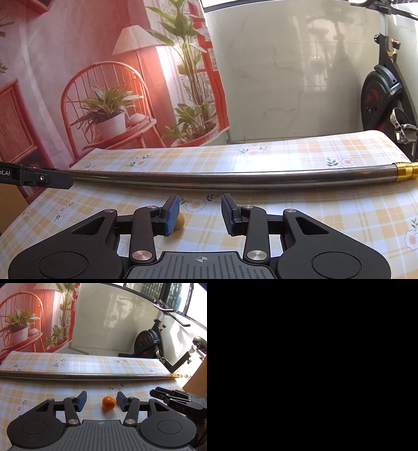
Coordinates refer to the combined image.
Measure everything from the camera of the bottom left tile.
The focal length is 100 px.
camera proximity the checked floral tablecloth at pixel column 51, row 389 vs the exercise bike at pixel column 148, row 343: the checked floral tablecloth
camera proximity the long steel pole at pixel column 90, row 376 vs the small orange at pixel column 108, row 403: the small orange
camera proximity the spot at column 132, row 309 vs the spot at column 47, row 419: the spot at column 47, row 419
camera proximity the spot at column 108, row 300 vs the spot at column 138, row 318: the spot at column 108, row 300
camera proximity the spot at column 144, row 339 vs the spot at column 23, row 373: the spot at column 23, row 373
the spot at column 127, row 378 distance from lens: 0.35 metres
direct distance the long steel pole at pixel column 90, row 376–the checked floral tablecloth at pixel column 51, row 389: 0.13 metres
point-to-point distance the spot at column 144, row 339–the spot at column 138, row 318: 0.40 metres
